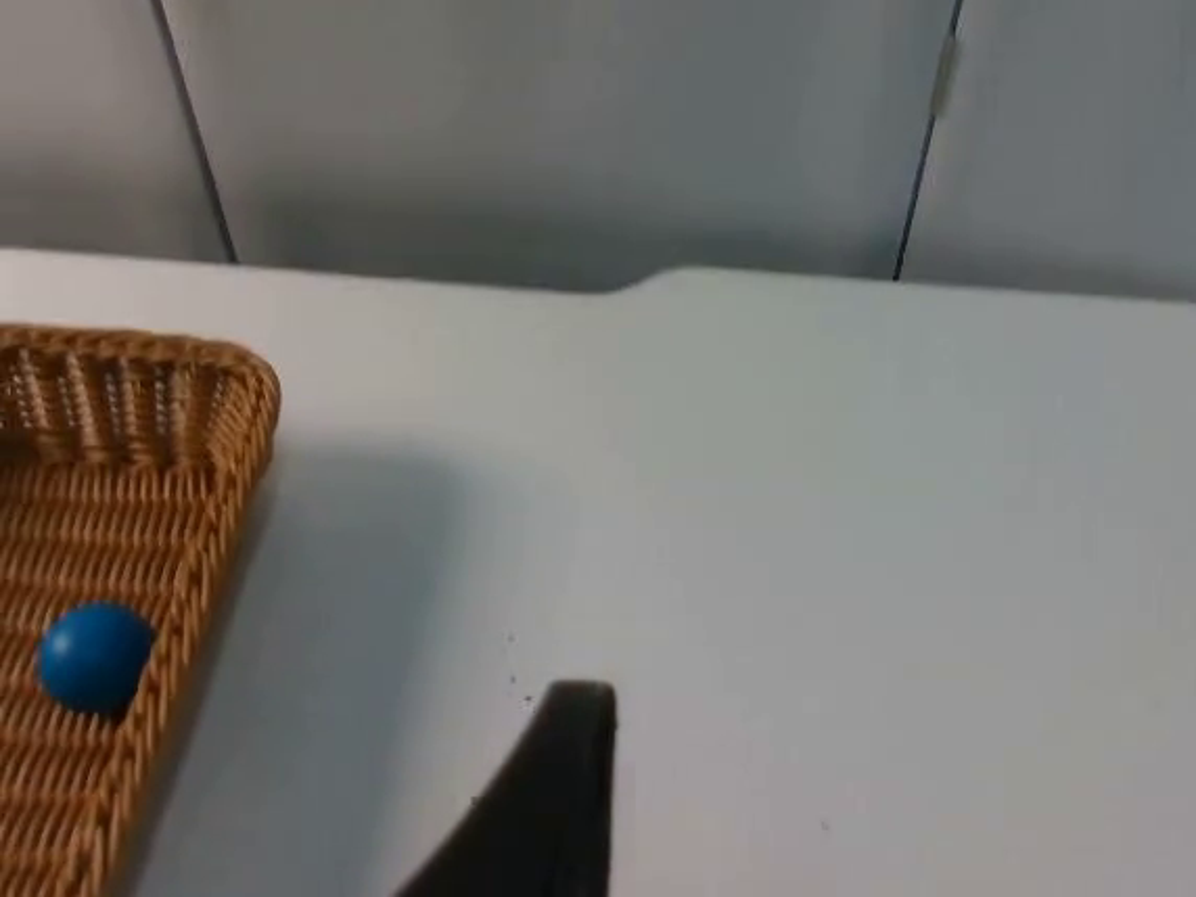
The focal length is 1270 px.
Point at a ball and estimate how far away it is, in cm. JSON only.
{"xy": [95, 653], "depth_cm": 49.2}
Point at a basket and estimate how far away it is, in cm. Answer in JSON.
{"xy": [145, 458], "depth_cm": 60.0}
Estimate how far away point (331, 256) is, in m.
0.774
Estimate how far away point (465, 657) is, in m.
0.551
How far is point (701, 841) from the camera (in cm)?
49.8
